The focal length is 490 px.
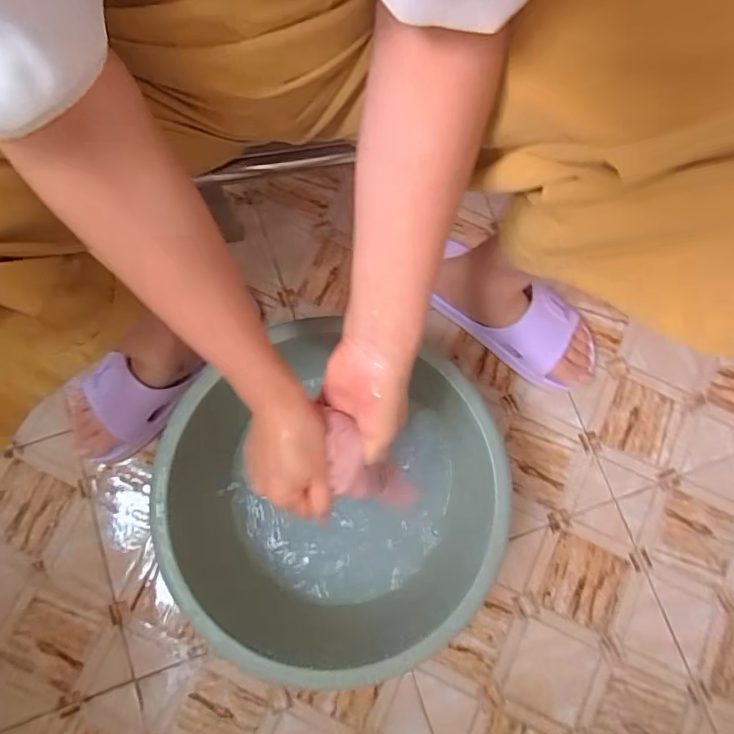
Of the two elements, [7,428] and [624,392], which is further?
[624,392]

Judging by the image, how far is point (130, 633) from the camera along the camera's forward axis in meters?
0.561

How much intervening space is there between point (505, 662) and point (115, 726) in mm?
438

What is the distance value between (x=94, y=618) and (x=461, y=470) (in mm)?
450

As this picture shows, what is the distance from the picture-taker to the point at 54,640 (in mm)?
555

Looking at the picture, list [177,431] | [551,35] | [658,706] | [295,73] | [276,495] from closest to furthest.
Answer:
1. [551,35]
2. [295,73]
3. [276,495]
4. [177,431]
5. [658,706]

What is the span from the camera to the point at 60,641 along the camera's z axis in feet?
1.825

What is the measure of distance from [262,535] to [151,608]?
154 millimetres

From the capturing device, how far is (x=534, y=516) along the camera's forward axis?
593mm

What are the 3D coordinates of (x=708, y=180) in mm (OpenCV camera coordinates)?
(192, -105, 277)

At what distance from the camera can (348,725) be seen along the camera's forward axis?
547 mm

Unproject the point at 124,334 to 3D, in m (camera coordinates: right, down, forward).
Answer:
(-0.222, -0.030, 0.452)

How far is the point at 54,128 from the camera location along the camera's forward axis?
0.869 feet

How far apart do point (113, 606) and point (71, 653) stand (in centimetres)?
6.6

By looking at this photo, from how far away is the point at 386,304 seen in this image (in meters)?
0.351

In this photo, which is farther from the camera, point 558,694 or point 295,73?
point 558,694

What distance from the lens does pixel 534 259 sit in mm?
423

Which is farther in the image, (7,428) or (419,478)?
(419,478)

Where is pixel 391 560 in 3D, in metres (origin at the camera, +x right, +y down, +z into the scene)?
(0.028, 0.218, 0.557)

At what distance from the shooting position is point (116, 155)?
0.284m

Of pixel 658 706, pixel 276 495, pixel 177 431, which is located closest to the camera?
pixel 276 495

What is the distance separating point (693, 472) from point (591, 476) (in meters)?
0.128

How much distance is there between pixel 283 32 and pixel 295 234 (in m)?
0.359
